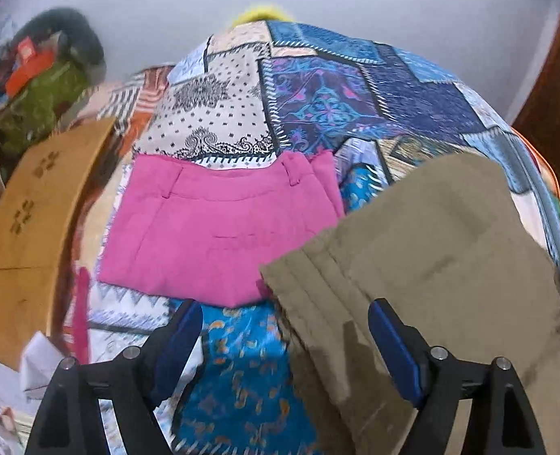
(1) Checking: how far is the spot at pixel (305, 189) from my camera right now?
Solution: I'd say 24.7 centimetres.
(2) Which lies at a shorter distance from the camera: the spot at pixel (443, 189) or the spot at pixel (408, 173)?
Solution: It looks like the spot at pixel (443, 189) is nearer.
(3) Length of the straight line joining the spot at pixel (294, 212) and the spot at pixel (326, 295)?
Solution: Somewhere around 10.0 centimetres.
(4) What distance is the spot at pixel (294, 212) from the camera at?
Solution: About 23.7 centimetres.
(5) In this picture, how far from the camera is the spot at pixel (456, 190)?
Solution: It's roughly 17.9 centimetres from the lens.
